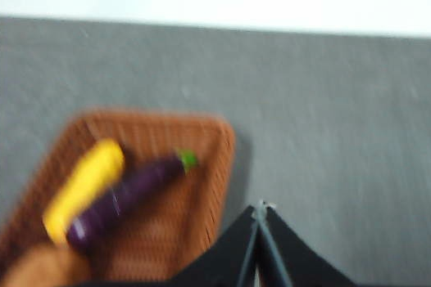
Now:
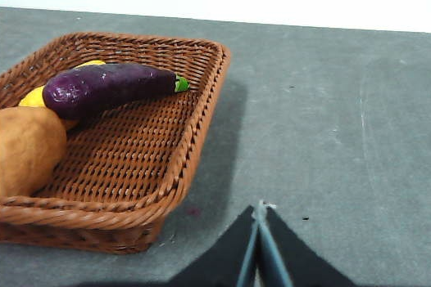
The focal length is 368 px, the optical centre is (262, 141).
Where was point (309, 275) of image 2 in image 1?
on the gripper
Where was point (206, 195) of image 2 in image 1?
out of view
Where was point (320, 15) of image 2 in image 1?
[334, 22]
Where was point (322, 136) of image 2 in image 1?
[323, 220]
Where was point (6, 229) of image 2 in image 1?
out of view
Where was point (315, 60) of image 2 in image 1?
[325, 96]
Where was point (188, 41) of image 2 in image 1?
[193, 121]
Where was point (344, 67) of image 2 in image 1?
[353, 107]
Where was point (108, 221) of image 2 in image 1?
out of view
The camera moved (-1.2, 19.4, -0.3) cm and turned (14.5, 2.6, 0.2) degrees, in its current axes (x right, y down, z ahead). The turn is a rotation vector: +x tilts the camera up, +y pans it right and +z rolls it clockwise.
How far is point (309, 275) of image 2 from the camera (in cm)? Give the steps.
In image 1: it moves with the camera, so can't triangulate
Depth by eye ~ 8.2 cm
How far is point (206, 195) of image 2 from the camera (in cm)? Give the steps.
In image 1: out of view, so can't triangulate
Depth by eye ~ 29.8 cm
